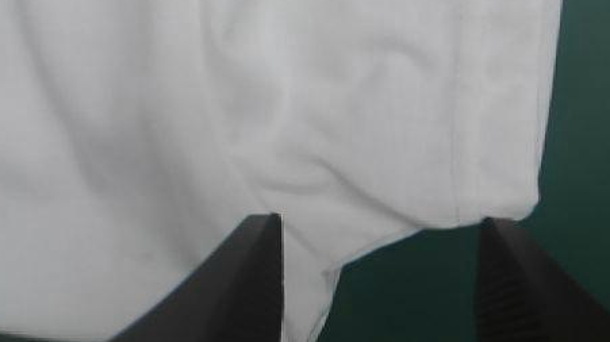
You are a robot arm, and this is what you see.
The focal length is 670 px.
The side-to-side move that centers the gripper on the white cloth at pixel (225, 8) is 4 centimeters to the left.
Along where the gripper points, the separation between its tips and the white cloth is 8 centimeters.
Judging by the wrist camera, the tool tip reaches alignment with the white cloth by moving up.
